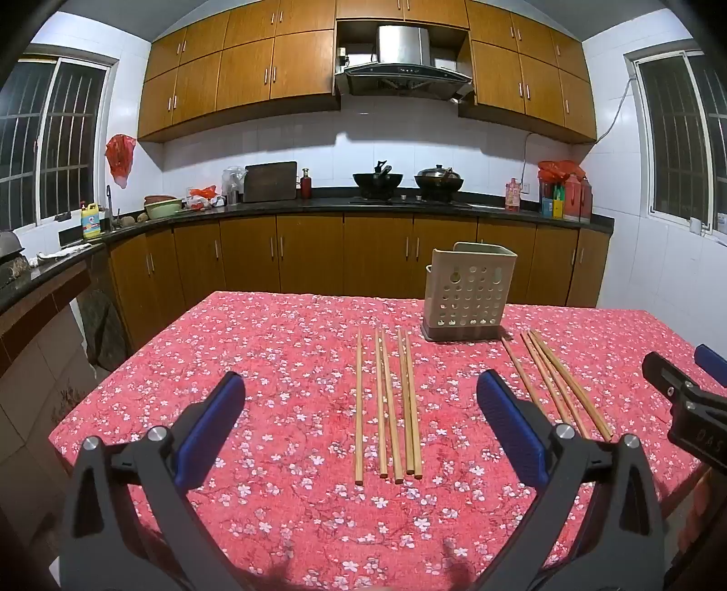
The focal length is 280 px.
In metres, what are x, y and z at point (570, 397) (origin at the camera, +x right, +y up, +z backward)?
(0.274, -0.132, -0.275)

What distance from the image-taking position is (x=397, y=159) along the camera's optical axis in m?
1.856

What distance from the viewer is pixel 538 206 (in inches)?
74.71

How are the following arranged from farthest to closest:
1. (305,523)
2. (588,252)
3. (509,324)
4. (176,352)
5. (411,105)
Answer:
(411,105)
(588,252)
(509,324)
(176,352)
(305,523)

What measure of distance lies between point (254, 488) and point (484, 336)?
1.286 feet

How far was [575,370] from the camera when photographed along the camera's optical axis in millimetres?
324

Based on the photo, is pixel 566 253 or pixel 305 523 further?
pixel 566 253

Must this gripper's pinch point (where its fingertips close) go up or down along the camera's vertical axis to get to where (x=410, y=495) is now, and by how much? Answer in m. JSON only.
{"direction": "down", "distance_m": 0.128}

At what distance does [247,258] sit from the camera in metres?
1.563

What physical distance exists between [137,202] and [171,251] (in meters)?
0.753

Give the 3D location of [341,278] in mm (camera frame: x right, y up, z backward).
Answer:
(-117, 105, -1599)

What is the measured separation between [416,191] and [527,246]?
2.920ft

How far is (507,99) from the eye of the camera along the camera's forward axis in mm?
1324

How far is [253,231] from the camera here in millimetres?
1503

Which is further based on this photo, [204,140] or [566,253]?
[204,140]

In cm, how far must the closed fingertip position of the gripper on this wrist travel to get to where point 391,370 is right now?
23.7

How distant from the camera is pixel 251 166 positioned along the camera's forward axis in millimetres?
1834

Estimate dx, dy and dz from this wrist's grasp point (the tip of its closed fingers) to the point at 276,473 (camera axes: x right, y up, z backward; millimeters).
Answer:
(-75, -120, -71)

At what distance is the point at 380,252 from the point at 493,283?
1.177 metres

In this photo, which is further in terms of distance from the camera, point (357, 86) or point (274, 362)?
point (357, 86)

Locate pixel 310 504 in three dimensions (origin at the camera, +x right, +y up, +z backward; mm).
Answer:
(-41, -166, -176)

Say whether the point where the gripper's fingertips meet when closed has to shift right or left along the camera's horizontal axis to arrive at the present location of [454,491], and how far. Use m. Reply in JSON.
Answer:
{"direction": "right", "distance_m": 0.078}

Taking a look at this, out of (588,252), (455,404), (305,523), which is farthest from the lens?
(588,252)

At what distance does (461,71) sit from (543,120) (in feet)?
2.286

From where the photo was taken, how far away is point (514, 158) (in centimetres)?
179.2

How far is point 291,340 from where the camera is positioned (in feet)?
1.378

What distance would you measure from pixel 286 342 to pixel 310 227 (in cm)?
118.4
